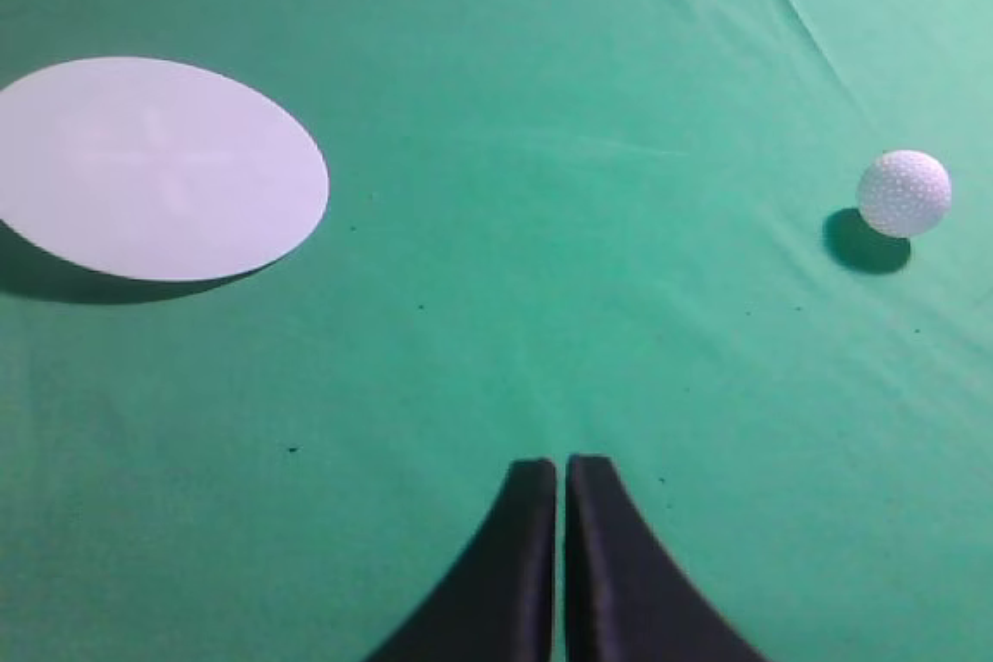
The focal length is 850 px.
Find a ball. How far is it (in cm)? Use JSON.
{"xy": [905, 183], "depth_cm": 37.3}
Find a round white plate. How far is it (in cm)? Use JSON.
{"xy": [150, 169], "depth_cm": 30.6}
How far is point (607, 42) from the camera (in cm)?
46.8
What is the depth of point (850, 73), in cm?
50.8
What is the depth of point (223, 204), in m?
0.307
